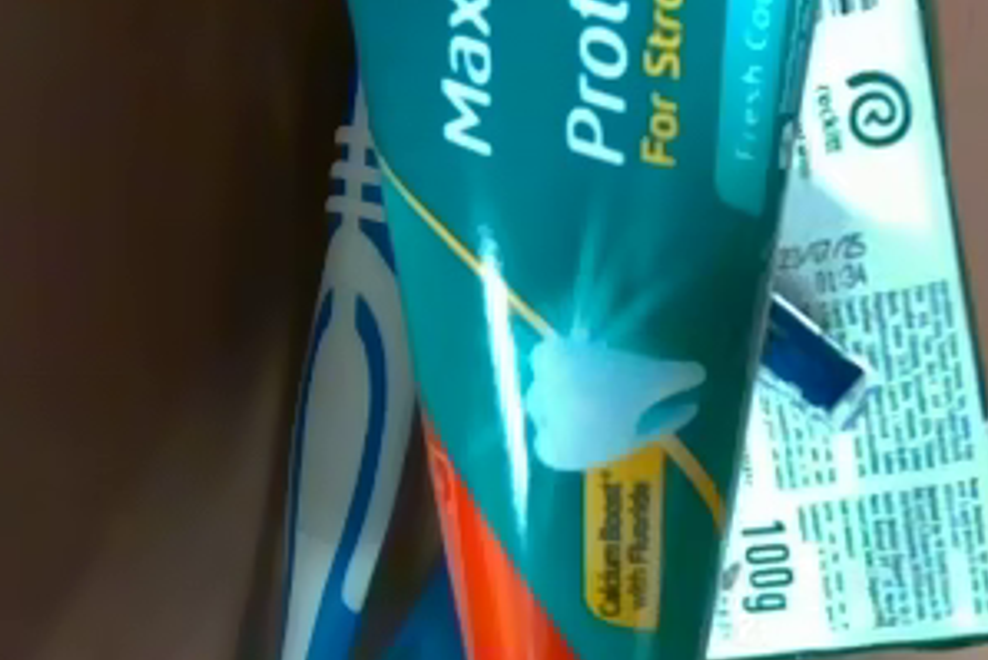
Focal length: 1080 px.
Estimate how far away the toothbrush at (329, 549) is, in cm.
11.6
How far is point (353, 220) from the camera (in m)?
0.108
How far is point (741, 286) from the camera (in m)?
0.064
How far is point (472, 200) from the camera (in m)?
0.062
